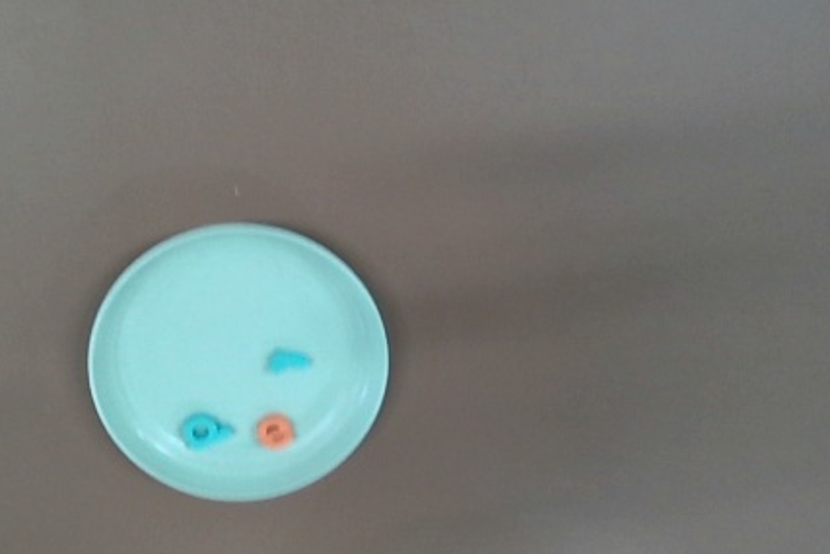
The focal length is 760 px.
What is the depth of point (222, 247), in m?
0.488
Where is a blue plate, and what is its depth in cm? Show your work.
Position in the image: (240, 345)
Opposite edges: (88, 362), (387, 362)
Span in pixels = 387 - 88 = 299 px
Physical span: about 19.8 cm
Distance = focal length * physical span / span in pixels = 760 * 19.8 / 299 = 50.3 cm
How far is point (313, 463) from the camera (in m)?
0.540
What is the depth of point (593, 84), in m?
0.477
